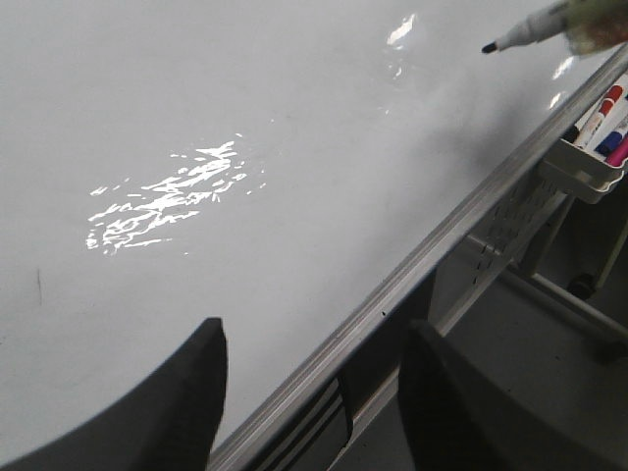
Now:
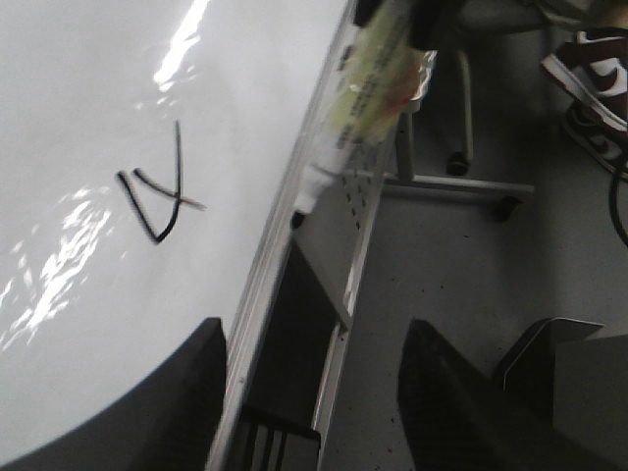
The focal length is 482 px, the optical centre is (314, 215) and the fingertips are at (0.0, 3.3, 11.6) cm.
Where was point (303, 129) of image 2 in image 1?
[517, 153]
